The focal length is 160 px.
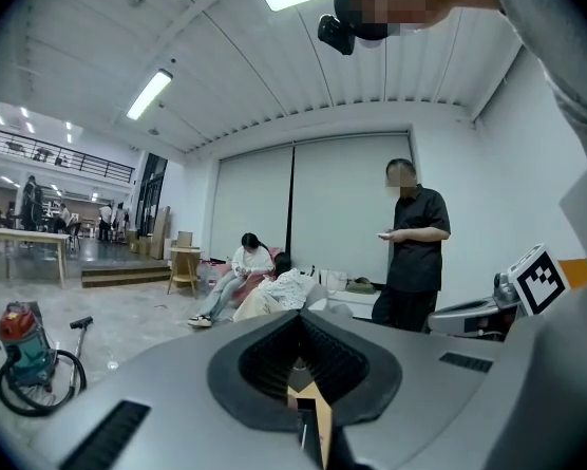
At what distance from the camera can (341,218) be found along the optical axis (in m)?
2.087

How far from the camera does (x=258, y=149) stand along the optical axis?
8.869 ft

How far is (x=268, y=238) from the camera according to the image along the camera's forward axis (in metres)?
2.500

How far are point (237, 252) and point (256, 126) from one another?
7.117 ft

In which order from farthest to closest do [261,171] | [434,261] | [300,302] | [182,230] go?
1. [182,230]
2. [261,171]
3. [300,302]
4. [434,261]

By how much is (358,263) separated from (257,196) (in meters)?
1.901

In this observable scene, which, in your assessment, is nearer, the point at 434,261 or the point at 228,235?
the point at 434,261

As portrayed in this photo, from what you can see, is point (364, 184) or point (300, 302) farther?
point (364, 184)

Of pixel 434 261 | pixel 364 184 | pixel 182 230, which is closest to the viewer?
pixel 434 261

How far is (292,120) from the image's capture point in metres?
2.155

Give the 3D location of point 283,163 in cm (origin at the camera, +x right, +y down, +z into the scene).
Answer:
(-16.7, -118.0, 248.4)

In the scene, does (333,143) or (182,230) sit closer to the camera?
(333,143)

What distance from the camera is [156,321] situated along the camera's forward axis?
4.131 feet

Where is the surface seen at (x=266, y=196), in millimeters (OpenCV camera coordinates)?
(-443, -624, 2564)

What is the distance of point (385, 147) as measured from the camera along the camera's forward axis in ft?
6.154

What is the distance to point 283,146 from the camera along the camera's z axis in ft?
8.191

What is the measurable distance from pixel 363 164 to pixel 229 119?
7.466ft

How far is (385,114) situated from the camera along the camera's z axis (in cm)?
164.4

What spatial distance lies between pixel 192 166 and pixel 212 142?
0.793 m

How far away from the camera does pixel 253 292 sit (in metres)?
1.399

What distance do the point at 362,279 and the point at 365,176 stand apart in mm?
1343

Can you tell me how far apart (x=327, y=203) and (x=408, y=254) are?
1.504 meters

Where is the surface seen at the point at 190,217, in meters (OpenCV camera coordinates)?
(-2.159, -0.373, 3.020)
